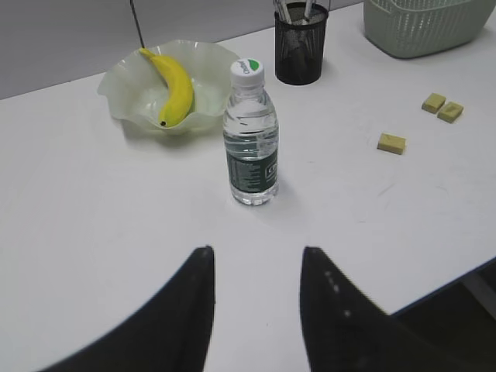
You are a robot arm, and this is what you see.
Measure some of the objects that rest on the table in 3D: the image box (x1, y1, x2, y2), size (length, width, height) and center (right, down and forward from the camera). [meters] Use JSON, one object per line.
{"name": "clear plastic water bottle", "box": [224, 59, 278, 205], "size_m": [0.044, 0.043, 0.170], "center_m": [0.004, -0.041, 0.397]}

